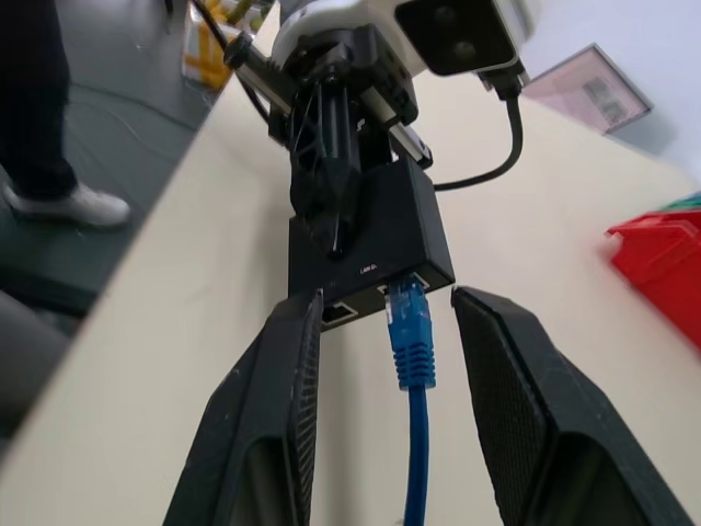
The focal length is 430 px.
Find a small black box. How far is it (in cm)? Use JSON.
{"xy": [398, 241], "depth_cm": 14.3}
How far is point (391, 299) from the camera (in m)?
0.14
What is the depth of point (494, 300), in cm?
8.5
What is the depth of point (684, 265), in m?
0.41
